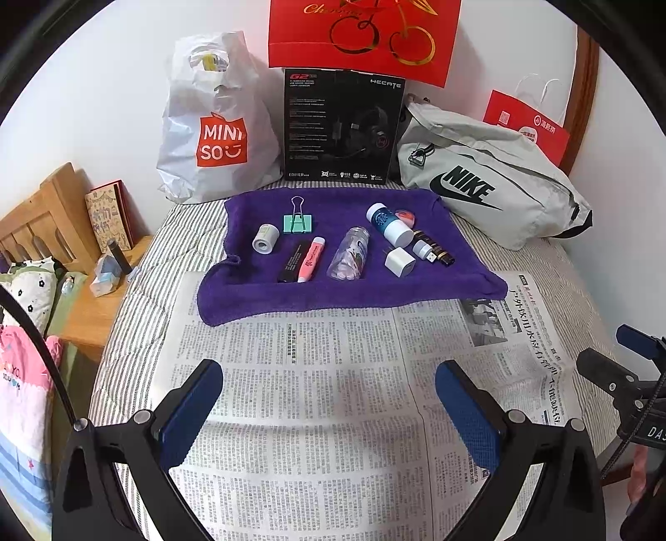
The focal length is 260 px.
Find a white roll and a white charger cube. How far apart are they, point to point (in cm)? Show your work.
White roll: at (265, 239), depth: about 32.1 cm
White charger cube: at (400, 261), depth: about 31.2 cm
Offset in the image plane: about 17.5 cm
Depth offset = 32.1 - 31.2 = 0.9 cm
Distance = sqrt(offset in the image plane^2 + depth offset^2) = sqrt(17.5^2 + 0.9^2) = 17.5 cm
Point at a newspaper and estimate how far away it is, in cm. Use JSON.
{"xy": [333, 395], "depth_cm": 22.9}
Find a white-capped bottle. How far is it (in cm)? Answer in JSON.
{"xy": [389, 224], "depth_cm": 34.8}
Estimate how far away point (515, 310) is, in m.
0.304
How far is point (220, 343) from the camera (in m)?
0.256
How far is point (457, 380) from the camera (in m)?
0.088
